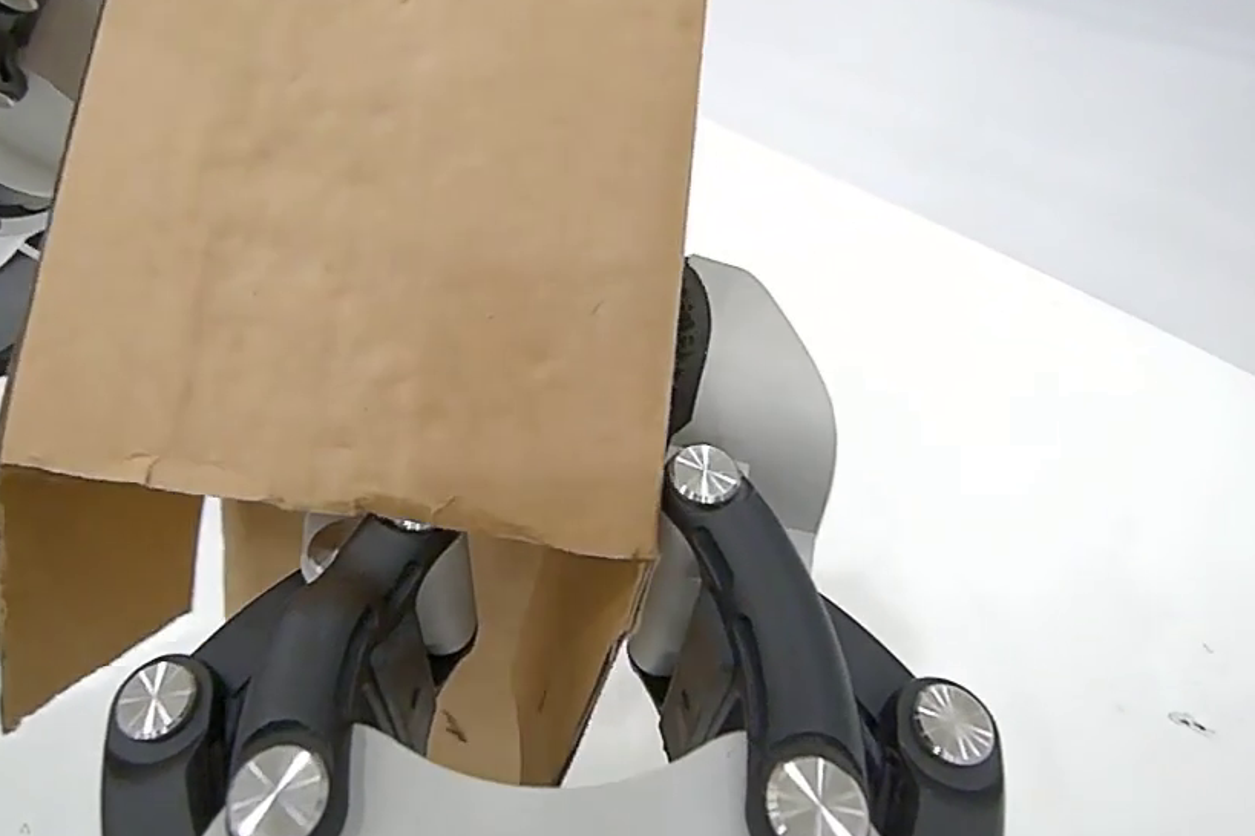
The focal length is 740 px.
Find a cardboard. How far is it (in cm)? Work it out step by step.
Pixel: (368, 219)
Edge pixels: (69, 149), (683, 214)
Apparent span = √((683 − 69)² + (214 − 149)²) = 617 px
Real span ≈ 8.8 cm
Depth = focal length × real span / apparent span = 740 × 8.8 / 617 = 10.6 cm
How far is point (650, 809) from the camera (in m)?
0.061
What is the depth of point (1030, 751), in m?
0.225
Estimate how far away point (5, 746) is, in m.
0.314
